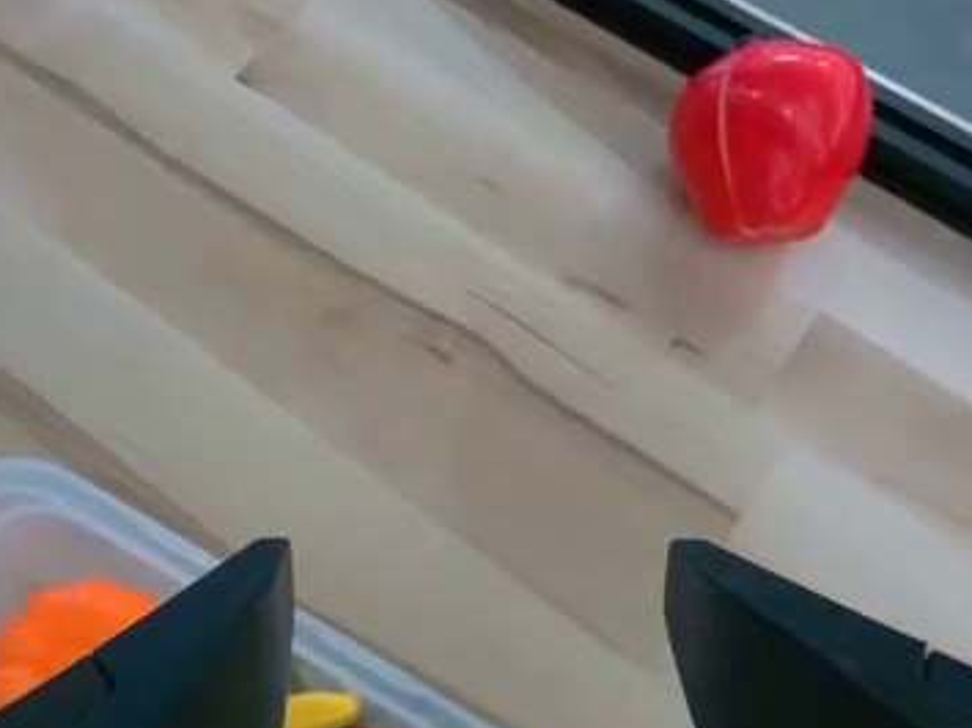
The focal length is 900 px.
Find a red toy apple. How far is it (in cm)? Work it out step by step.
Location: (772, 114)
Edges: (771, 39), (771, 243)
Size in the image = 243 − 39 = 204 px
Real size ≈ 5.9 cm
Depth = focal length × real size ÷ size in the image = 900 × 5.9 ÷ 204 = 26.0 cm
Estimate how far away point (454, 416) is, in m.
0.285
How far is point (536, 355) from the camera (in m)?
0.291
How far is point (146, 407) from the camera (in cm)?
28.9
